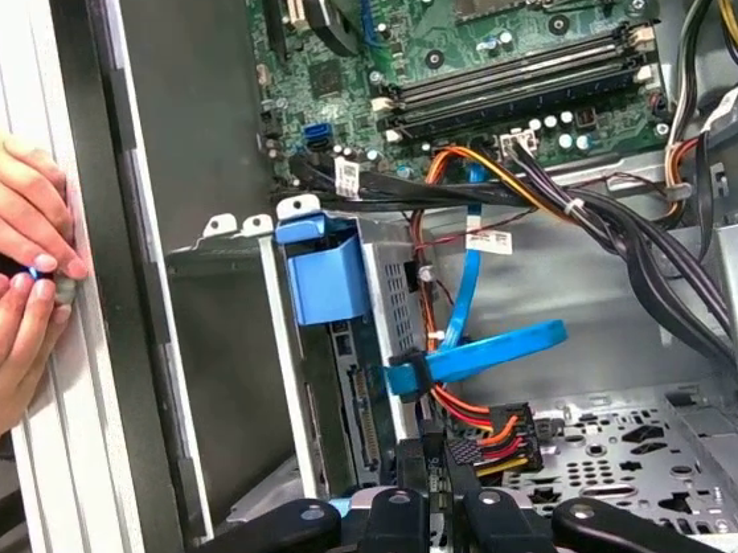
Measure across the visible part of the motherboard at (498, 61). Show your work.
True size ~ 24.8 cm
Endpoints: (257, 61), (656, 61)
Apparent size = 656 - 257 = 399 px
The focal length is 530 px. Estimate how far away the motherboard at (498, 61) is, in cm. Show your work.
Distance from the camera = focal length * true size / apparent size = 530 * 24.8 / 399 = 32.9 cm
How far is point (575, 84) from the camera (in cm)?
27.6
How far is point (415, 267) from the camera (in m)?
0.272
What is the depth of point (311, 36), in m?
0.344
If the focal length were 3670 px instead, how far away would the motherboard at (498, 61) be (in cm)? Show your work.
Distance from the camera = focal length * true size / apparent size = 3670 * 24.8 / 399 = 228.1 cm
